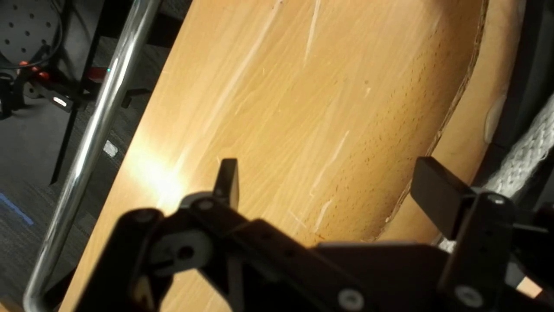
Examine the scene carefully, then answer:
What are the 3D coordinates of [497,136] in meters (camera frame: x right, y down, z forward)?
(0.162, -0.016, 0.235)

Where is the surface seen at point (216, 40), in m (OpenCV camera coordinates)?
(-0.058, -0.111, 0.301)

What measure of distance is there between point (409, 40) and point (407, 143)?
94mm

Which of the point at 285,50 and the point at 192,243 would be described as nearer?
the point at 192,243

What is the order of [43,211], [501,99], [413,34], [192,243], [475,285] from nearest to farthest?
[475,285], [192,243], [501,99], [413,34], [43,211]

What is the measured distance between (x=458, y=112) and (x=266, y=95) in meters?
0.166

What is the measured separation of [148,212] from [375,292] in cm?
7.3

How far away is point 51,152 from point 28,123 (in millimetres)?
57

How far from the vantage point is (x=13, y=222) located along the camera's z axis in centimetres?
150.3

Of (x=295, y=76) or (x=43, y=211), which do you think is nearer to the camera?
(x=295, y=76)

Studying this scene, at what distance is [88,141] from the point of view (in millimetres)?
372

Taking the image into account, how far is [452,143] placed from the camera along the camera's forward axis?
0.818 ft

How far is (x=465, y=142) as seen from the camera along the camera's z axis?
248mm

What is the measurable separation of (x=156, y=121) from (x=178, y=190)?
0.078 m

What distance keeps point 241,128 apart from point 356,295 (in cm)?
26.6

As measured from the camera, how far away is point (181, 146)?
0.333m

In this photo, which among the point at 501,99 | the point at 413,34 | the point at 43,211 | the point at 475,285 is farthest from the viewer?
the point at 43,211

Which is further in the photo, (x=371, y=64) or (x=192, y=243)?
(x=371, y=64)

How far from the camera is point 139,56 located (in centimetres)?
34.4

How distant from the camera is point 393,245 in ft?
0.311

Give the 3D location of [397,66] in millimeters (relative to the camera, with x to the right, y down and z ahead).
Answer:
(109, -83, 291)

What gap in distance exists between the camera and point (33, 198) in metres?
1.445

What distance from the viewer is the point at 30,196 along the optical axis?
1.446 m
